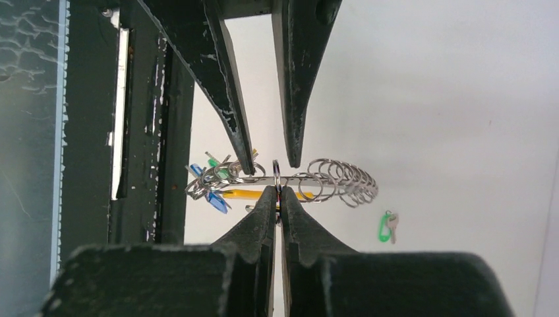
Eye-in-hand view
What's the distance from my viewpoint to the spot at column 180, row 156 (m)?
0.41 metres
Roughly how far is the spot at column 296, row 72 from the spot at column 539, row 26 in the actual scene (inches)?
26 inches
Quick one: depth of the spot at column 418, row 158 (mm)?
491 millimetres
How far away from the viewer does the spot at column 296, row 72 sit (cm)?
11 centimetres
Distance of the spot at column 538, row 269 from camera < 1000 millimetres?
yep
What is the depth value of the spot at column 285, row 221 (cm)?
10 centimetres
